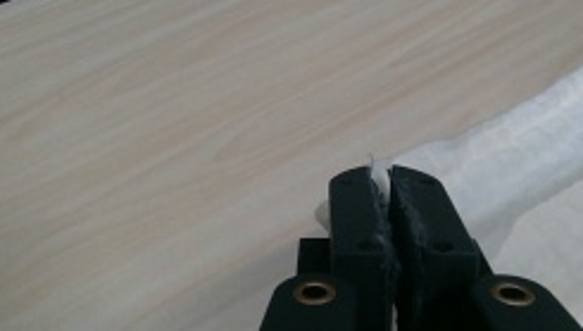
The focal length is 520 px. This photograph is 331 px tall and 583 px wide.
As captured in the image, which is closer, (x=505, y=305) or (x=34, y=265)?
(x=505, y=305)

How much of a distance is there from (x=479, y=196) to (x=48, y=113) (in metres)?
0.210

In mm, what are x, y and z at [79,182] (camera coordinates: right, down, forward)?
(-91, 7, 232)

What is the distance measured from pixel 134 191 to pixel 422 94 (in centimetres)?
13.9

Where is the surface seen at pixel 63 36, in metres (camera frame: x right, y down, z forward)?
(-0.124, -0.070, 0.295)

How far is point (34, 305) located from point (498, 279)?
17.9 cm

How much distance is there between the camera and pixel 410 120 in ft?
0.776

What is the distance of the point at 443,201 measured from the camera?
91 mm

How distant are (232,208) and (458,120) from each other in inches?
4.33

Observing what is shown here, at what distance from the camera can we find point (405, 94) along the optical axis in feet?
0.810

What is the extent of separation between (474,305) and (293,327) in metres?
0.025

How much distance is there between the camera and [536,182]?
0.470 ft

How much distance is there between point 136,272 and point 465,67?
18.0 cm

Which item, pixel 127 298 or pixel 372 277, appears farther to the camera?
pixel 127 298

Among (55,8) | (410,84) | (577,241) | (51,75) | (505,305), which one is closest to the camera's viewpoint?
(505,305)

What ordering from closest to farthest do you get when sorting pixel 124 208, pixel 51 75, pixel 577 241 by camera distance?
1. pixel 577 241
2. pixel 124 208
3. pixel 51 75

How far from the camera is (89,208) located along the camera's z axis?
0.729ft

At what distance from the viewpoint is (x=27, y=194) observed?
0.230 meters

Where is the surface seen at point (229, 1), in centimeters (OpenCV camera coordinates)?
(-3.5, -9.5, 30.5)

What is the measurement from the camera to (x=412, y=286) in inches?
3.14

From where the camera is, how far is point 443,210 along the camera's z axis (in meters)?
0.088

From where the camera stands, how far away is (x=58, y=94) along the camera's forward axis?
0.879 feet

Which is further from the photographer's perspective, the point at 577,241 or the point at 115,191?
the point at 115,191
